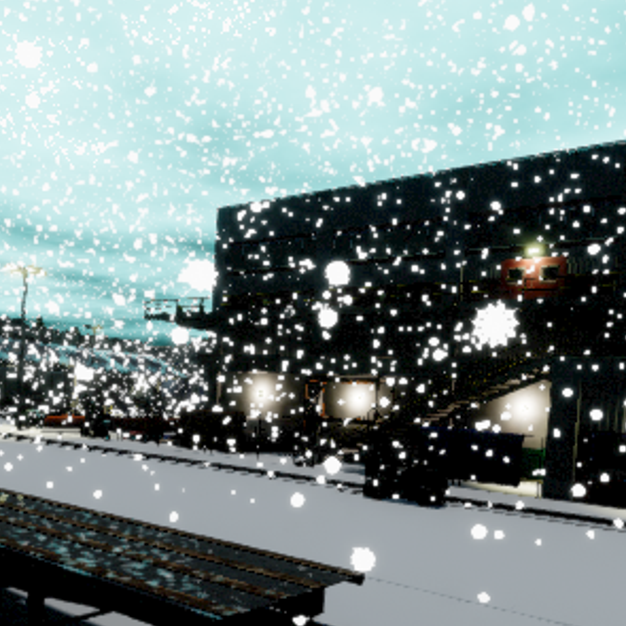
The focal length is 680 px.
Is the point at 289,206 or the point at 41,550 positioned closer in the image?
the point at 41,550

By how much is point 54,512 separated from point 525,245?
2927cm

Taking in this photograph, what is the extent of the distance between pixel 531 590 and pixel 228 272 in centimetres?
3522

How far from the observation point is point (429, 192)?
3732 centimetres

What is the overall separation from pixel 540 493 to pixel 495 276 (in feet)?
39.4

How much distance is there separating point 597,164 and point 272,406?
68.9 ft

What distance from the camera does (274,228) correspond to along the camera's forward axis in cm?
4294

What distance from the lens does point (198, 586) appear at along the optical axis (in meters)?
5.52

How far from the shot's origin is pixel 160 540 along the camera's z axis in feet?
23.9

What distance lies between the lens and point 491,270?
34708mm

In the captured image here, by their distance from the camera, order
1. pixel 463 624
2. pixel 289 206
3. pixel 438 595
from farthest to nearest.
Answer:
pixel 289 206 → pixel 438 595 → pixel 463 624

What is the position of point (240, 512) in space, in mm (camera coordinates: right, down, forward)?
(-1968, 5420, 17539)

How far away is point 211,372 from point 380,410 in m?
13.5

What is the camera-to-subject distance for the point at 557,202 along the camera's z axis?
1319 inches

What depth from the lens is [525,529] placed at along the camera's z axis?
18.0 m

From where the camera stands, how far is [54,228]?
55.0ft

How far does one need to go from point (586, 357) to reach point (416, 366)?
11.8 meters

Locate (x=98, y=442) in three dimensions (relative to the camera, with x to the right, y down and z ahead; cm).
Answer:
(-1149, 700, 3496)

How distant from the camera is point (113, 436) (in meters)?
42.9

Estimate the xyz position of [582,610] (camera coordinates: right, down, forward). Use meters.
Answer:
(4.34, 4.81, 10.47)

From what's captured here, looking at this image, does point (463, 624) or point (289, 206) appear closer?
point (463, 624)

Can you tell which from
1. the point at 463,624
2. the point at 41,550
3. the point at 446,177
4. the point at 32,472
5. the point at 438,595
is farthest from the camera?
the point at 446,177

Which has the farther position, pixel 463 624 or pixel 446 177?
pixel 446 177
